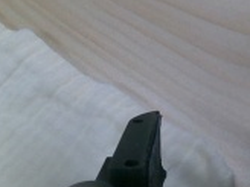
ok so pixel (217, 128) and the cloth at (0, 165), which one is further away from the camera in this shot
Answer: The cloth at (0, 165), by depth.
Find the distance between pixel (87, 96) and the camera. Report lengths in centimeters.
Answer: Roughly 14.8 centimeters from the viewpoint.
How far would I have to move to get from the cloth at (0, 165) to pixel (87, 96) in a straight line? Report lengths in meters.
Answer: roughly 0.045 meters
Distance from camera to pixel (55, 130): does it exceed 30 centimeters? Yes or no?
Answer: no
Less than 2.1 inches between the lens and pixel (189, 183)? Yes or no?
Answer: no
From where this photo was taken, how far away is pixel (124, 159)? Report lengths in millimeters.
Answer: Depth: 73 millimeters.
